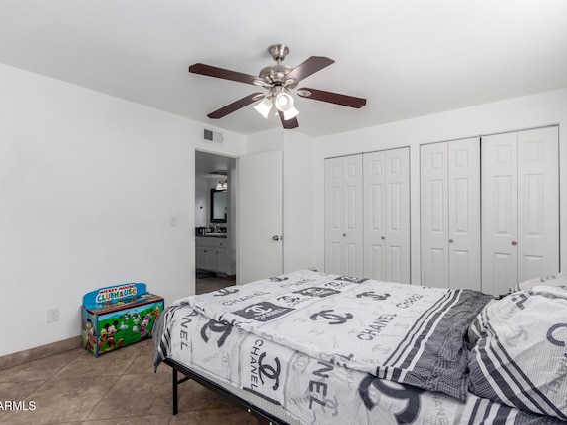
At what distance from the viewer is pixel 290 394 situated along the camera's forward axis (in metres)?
1.24

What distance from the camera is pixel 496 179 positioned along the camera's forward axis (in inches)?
128

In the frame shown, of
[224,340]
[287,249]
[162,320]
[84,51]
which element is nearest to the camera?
[224,340]

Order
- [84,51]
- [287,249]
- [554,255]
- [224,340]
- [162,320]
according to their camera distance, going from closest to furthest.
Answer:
[224,340] → [162,320] → [84,51] → [554,255] → [287,249]

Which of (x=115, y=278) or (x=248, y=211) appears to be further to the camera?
(x=248, y=211)

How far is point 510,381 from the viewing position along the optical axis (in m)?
0.94

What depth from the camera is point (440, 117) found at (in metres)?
3.58

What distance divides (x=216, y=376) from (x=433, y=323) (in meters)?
1.14

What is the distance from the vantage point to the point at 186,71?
8.37 feet

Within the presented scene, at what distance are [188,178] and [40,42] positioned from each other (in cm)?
188

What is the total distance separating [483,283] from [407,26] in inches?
110

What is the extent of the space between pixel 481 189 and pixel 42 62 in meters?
4.32

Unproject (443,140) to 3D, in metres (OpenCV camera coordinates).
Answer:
(1.89, -0.85, 3.57)

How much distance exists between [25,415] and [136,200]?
1972 mm

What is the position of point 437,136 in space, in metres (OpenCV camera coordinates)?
(1.84, -0.90, 3.61)

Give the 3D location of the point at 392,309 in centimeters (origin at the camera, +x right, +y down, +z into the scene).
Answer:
(66, 59, 184)

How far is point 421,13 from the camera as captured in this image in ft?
6.02

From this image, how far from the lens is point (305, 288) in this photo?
2.31m

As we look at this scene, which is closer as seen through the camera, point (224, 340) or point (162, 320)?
point (224, 340)

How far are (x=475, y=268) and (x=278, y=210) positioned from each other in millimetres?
2417

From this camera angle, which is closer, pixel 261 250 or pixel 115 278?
pixel 115 278

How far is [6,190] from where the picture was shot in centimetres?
247

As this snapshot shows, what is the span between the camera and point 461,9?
5.90 ft
